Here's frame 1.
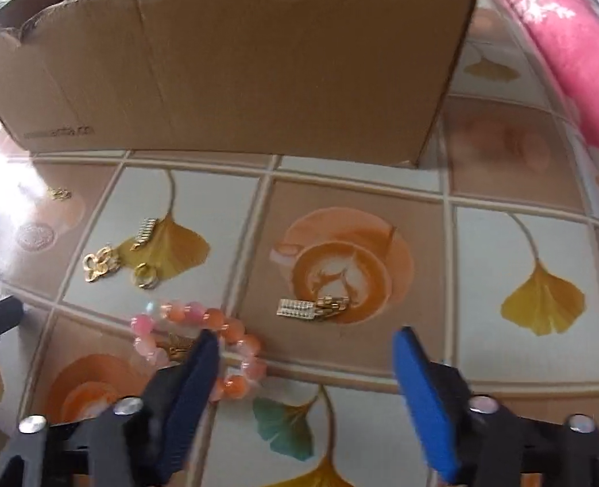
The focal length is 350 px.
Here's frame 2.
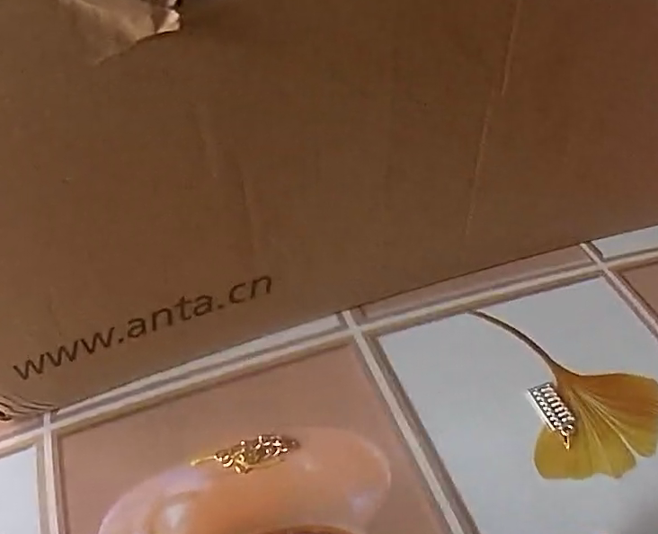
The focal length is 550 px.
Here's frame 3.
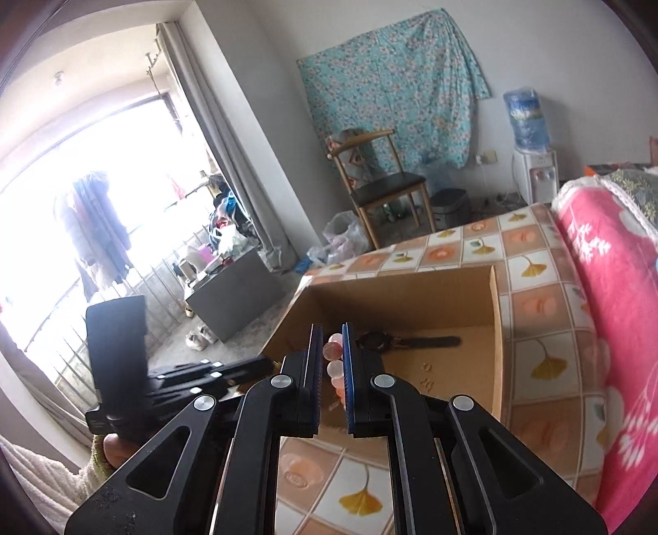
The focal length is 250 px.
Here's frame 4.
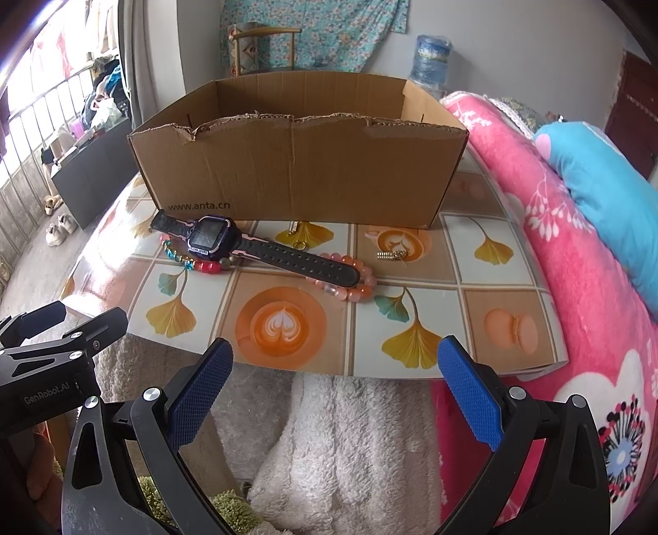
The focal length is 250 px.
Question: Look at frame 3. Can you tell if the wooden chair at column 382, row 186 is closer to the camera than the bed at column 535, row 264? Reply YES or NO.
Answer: NO

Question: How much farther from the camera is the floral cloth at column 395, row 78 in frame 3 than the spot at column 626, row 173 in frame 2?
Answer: 45.7 inches

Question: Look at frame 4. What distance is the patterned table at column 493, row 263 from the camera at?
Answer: around 9.1 inches

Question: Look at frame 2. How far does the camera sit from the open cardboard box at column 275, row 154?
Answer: around 4.9 inches

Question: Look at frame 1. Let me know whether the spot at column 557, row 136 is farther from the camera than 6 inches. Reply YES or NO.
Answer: YES

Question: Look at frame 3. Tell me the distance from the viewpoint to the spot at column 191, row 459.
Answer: around 1.7 inches

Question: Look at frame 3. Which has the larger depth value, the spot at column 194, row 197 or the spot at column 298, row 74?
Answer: the spot at column 194, row 197

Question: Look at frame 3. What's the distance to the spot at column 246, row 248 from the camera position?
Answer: around 60.9 inches

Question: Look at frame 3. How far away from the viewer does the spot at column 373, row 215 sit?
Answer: around 71.4 inches

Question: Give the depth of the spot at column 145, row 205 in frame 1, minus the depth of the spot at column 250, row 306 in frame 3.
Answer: -54.0 inches

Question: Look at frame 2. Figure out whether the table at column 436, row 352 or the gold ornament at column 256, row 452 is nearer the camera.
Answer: the gold ornament

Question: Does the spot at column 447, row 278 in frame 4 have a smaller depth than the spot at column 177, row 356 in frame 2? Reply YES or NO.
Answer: NO

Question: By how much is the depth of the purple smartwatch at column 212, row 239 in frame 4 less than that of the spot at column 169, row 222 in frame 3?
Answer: 76.5 inches

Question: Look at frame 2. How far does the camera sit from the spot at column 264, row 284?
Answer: around 5.9 inches

